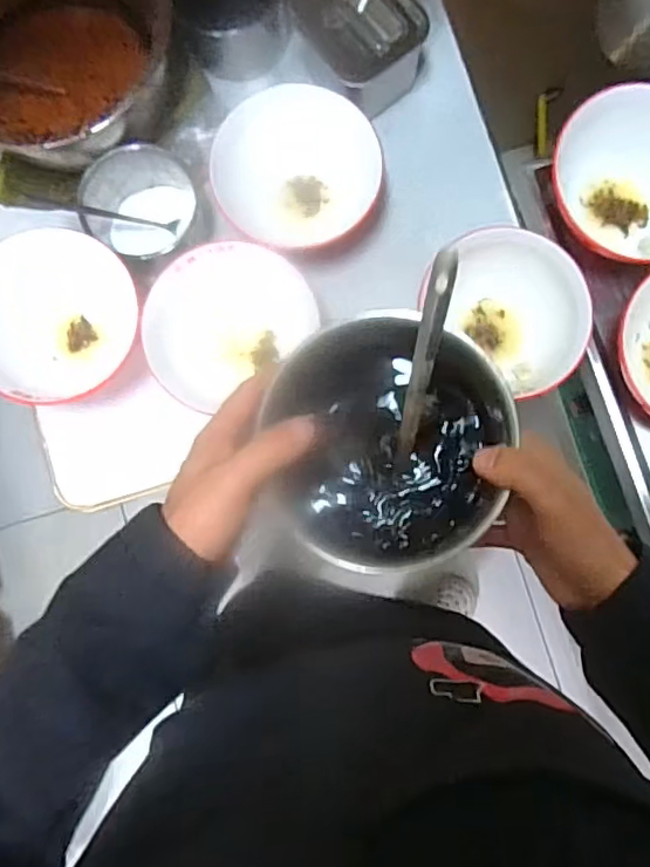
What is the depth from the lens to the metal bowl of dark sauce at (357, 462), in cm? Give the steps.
Edge pixels: (389, 314), (389, 573)
Physical span across the line of sight ~ 17.0 cm
Span in pixels = 573 - 314 = 259 px
Focal length ~ 650 px
Distance from the camera = focal length * physical span / span in pixels = 650 * 17.0 / 259 = 42.7 cm
